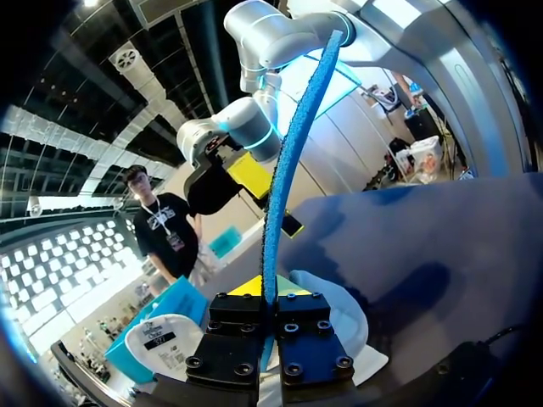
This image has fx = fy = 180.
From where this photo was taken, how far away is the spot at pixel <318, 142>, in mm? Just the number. 2149
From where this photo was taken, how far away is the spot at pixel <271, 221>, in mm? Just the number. 73
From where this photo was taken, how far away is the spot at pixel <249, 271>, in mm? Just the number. 602
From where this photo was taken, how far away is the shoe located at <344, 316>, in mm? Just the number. 104
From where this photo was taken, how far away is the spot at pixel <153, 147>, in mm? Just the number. 4574
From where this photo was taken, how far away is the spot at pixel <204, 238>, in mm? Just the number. 2252
